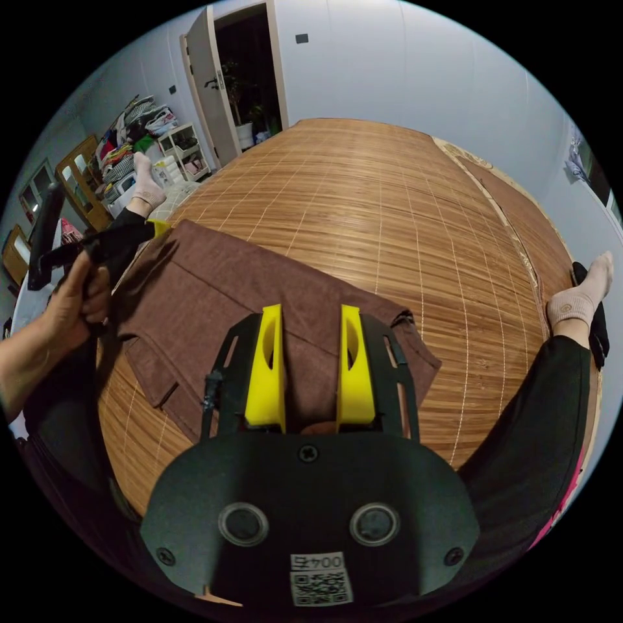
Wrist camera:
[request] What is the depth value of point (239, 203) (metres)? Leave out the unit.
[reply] 0.304
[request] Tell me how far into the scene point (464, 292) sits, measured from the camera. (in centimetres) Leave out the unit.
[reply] 19.6
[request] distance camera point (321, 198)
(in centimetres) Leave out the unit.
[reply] 29.3
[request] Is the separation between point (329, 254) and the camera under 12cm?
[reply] no
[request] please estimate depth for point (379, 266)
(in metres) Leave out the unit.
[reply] 0.221
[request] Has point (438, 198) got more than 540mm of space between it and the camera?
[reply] no
